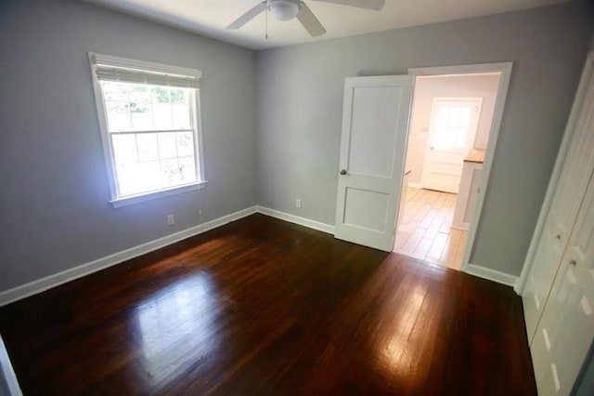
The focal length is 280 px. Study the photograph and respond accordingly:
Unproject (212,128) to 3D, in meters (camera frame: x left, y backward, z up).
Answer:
(1.13, -3.70, 0.92)

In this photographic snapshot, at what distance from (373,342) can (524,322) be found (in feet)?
4.36

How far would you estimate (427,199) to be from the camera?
18.6 feet

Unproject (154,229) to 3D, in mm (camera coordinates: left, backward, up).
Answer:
(1682, -3289, -367)

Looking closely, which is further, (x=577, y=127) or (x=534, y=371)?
(x=577, y=127)

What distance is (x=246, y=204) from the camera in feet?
14.7

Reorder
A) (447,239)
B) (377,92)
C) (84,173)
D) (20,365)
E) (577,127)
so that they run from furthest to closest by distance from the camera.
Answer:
(447,239) > (377,92) > (84,173) > (577,127) > (20,365)

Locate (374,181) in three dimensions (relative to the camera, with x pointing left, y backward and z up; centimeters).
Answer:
(-93, -334, 19)

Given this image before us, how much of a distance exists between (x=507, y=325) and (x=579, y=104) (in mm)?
1823

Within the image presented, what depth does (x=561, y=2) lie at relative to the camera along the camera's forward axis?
7.18ft

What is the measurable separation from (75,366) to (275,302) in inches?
54.9

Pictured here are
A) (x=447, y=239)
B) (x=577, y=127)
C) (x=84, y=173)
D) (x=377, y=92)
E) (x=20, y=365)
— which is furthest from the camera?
(x=447, y=239)

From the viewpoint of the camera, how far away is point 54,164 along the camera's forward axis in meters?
2.42

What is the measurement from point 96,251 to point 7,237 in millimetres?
679

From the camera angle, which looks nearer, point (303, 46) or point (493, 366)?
point (493, 366)

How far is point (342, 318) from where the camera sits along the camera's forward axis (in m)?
2.27

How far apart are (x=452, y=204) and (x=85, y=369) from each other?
574cm

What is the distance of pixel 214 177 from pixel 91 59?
5.95 feet

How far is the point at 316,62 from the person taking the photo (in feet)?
11.6

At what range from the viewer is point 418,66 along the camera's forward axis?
9.48ft

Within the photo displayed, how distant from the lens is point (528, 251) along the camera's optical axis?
2619 mm

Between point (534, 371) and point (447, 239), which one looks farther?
point (447, 239)

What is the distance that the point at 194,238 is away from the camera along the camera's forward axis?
144 inches
